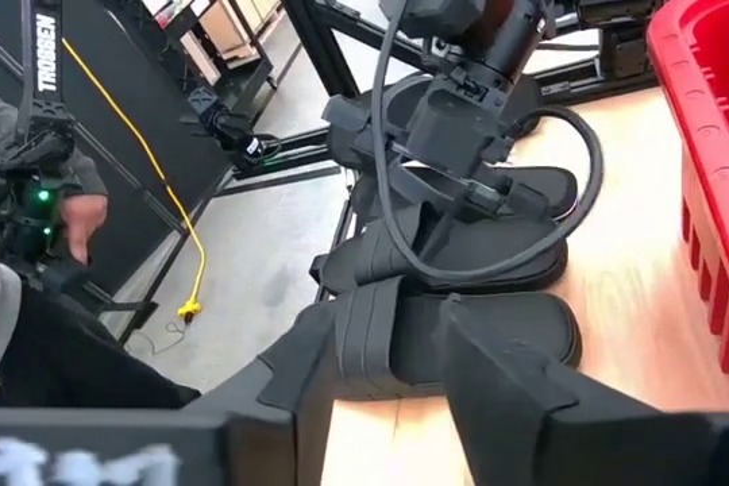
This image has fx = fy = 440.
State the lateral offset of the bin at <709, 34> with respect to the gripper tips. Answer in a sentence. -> The left/right displacement of the bin relative to the tool tip is 9.4 in to the right.
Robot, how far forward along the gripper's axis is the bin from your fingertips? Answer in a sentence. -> Projected onto the approach axis, the distance from the fingertips to the bin comes to 9.1 in.
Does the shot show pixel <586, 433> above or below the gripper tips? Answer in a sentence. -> In the shot, pixel <586, 433> is below the gripper tips.
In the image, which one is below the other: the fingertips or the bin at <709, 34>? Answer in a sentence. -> In the image, the fingertips are below the bin at <709, 34>.
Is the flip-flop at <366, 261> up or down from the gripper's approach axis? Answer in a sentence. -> In gripper coordinates, the vertical direction toward the flip-flop at <366, 261> is down.
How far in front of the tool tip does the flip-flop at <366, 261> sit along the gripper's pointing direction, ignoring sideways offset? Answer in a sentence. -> Along the tool axis, the flip-flop at <366, 261> sits beyond the tool tip by 13.2 in.
